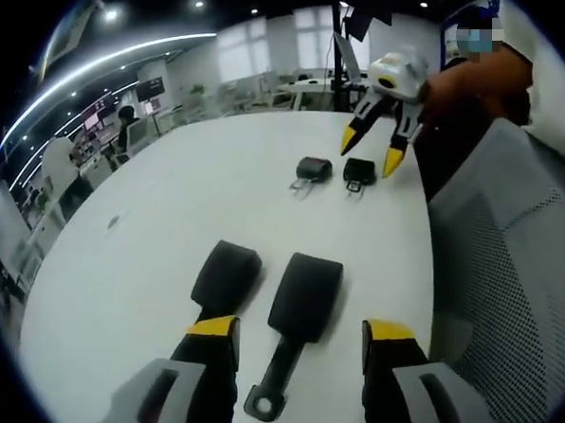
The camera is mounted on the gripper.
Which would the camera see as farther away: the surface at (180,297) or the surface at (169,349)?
The farther one is the surface at (180,297).
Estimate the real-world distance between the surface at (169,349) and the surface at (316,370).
Somewhere around 15.2 centimetres.
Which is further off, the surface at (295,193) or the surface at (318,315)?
The surface at (295,193).
